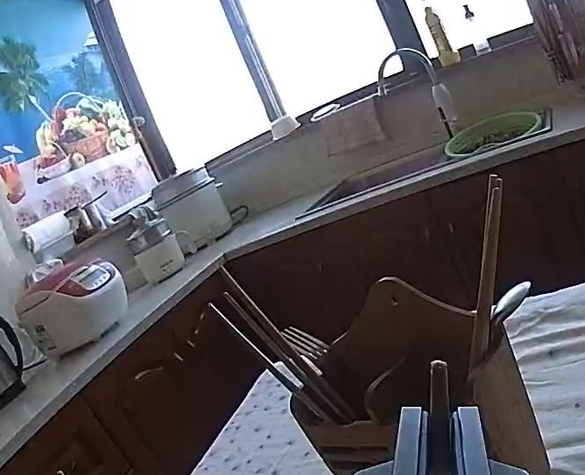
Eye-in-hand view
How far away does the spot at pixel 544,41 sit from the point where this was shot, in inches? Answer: Roughly 57.0 in.
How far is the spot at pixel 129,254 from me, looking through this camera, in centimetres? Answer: Roughly 202.3 cm.
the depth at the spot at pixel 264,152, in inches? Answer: Roughly 88.4 in.
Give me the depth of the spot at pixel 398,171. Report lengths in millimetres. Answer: Roughly 1779 mm.
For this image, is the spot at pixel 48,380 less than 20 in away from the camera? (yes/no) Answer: No.
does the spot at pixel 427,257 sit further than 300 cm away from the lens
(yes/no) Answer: No.
